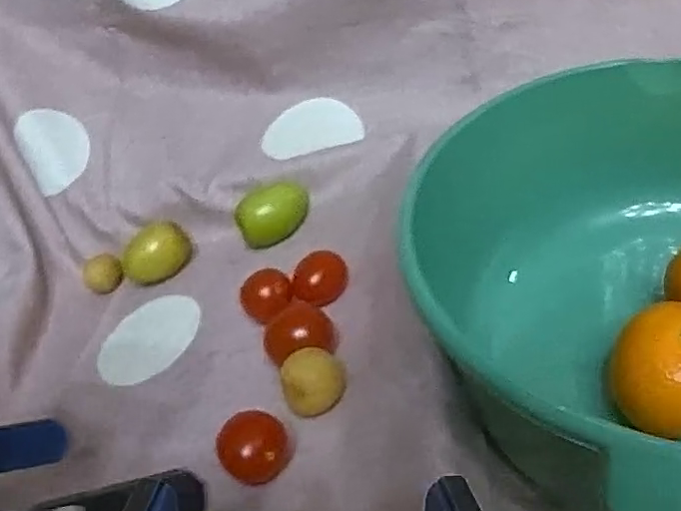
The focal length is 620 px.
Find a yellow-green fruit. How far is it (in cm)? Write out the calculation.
Position in the image: (157, 254)
Opposite edges: (131, 279), (181, 229)
Apparent size = √((181 − 131)² + (279 − 229)²) = 71 px
Actual size ≈ 4.5 cm
Depth = focal length × actual size / apparent size = 620 × 4.5 / 71 = 39.3 cm
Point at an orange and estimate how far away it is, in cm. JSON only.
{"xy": [672, 365], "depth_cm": 17.0}
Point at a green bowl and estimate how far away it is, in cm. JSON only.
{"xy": [545, 218], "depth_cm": 26.1}
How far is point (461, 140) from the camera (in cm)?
22.6
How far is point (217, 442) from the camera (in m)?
0.240
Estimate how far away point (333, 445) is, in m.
0.233
